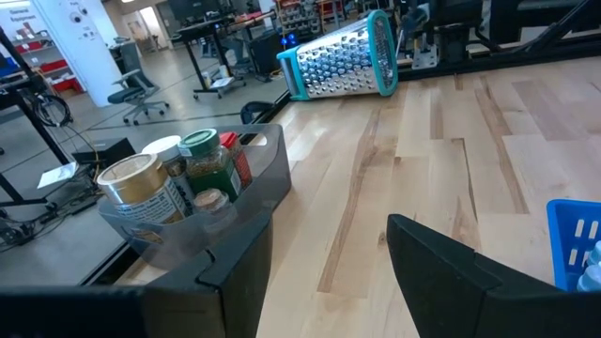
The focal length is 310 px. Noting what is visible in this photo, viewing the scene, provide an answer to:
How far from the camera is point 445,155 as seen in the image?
390 mm

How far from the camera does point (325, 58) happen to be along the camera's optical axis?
60.8 centimetres

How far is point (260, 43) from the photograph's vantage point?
172.29 inches

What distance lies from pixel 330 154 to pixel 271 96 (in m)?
3.436

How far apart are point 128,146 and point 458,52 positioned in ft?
10.791

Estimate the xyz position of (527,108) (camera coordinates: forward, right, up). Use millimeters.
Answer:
(441, 328, 93)

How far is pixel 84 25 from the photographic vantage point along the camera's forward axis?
4509mm

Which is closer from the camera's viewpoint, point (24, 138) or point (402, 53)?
point (402, 53)

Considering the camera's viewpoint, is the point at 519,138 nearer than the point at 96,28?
Yes

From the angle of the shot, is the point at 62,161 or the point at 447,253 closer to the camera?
the point at 447,253

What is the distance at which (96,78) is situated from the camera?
4829 mm

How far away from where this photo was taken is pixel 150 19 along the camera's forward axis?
15.612 ft

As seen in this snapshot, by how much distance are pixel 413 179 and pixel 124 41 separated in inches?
211.70

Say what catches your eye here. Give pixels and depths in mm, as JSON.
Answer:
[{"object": "grey bin", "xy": [188, 203], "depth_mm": 341}]

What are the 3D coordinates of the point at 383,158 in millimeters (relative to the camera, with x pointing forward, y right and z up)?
(419, 110, 19)

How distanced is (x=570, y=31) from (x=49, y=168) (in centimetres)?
414.0

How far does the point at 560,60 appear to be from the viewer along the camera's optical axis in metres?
0.559

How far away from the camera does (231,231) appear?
1.003 ft
